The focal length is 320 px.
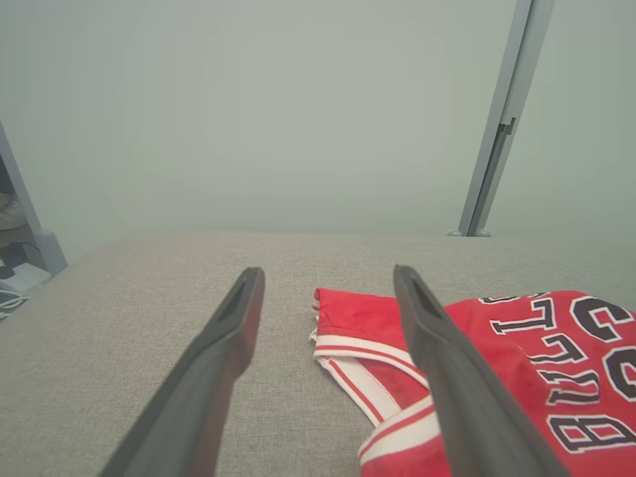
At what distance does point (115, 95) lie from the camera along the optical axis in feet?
2.057

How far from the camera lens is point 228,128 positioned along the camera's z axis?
0.661 m

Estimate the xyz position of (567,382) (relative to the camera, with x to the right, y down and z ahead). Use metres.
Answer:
(0.166, 0.096, 0.199)

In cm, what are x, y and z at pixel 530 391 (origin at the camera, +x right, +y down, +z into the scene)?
(13.5, 9.7, 19.2)

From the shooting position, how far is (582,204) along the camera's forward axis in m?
0.754

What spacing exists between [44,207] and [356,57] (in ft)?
2.423

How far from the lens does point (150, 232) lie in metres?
0.762

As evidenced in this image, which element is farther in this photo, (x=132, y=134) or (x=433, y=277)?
(x=132, y=134)

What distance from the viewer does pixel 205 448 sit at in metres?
0.061

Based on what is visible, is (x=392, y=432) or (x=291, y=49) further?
(x=291, y=49)

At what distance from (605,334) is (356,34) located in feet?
1.942

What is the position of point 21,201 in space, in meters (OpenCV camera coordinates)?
(-0.653, -0.081, 0.725)

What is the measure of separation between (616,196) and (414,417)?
909 mm

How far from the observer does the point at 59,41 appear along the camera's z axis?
1.903 ft

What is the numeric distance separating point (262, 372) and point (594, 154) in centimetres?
85.9

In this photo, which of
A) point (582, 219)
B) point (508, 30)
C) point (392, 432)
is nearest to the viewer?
point (392, 432)

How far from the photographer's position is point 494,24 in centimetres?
58.4

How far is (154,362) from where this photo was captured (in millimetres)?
256

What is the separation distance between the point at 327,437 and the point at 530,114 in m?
0.749

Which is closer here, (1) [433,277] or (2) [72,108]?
(1) [433,277]

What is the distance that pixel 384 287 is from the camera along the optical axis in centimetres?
34.2

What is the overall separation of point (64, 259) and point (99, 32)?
0.523m

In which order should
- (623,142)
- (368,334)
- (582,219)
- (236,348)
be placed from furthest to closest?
1. (582,219)
2. (623,142)
3. (368,334)
4. (236,348)
